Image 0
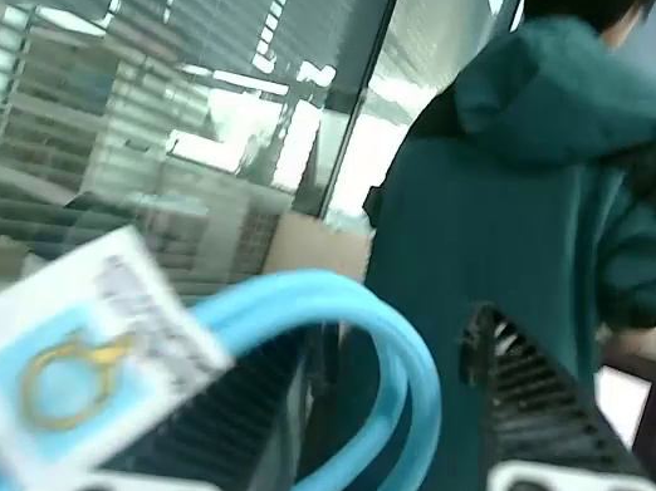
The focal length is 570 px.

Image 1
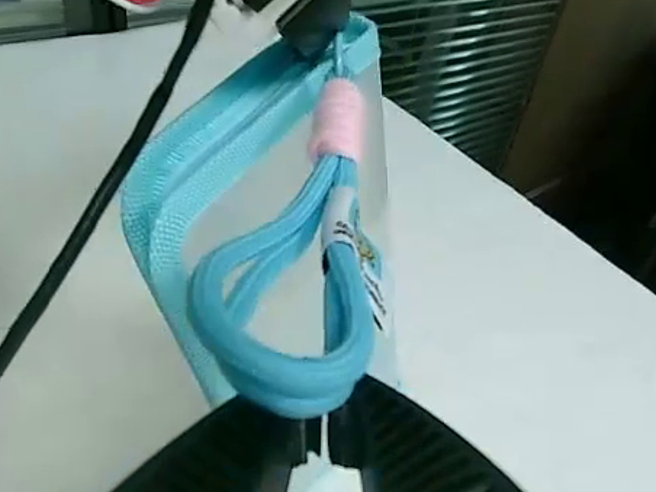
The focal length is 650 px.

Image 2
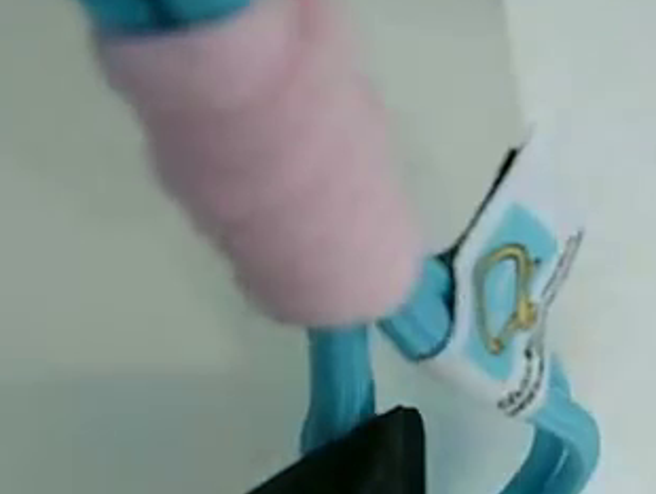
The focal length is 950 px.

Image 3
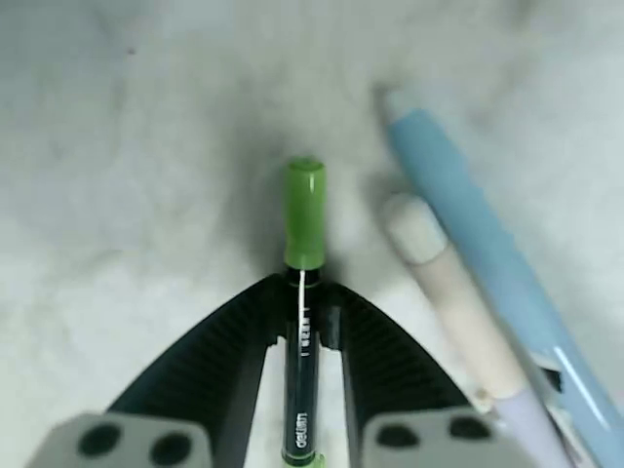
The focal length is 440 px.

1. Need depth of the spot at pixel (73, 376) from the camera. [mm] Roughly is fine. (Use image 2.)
The depth is 256 millimeters.
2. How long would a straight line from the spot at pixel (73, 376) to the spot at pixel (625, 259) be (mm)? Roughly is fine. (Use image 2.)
That's roughly 153 millimeters.
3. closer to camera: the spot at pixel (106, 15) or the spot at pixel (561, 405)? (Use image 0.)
The spot at pixel (561, 405) sits closer.
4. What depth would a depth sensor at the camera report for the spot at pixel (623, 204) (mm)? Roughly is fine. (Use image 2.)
The depth is 276 millimeters.
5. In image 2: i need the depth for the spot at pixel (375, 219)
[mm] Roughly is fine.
It's roughly 116 millimeters from the lens.
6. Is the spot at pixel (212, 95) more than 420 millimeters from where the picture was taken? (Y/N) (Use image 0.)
Y
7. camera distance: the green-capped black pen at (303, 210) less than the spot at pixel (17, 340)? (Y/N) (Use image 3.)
Y
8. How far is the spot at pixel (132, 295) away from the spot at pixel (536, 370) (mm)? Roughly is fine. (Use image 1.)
About 253 millimeters.
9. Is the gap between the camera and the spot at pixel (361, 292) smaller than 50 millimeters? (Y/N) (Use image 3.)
N
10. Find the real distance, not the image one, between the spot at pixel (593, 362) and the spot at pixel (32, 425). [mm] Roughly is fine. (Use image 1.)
It comes to 332 millimeters.
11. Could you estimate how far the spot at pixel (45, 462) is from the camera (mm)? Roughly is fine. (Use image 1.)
It's roughly 316 millimeters from the lens.
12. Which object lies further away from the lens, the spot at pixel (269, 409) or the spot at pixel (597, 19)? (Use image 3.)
The spot at pixel (269, 409) is further.
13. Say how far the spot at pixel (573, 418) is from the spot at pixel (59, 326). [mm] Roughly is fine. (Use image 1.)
303 millimeters
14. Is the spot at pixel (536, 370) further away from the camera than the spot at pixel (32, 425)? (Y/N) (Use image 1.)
Y
